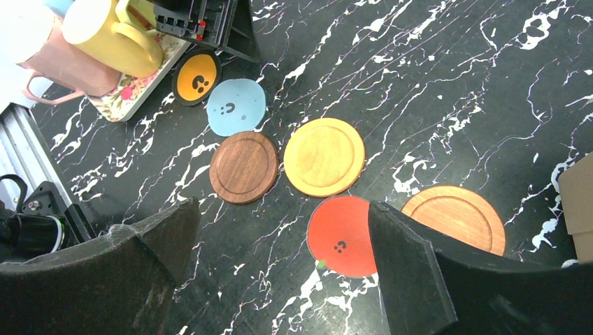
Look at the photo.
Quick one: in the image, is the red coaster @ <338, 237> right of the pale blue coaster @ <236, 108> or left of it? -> right
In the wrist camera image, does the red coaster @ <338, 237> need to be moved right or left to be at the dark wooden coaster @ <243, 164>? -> left
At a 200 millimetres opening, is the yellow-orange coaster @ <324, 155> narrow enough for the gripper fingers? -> Yes.
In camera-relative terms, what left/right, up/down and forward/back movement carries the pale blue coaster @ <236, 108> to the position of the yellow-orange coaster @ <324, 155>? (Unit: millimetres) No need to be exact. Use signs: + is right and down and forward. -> (108, 64, -63)
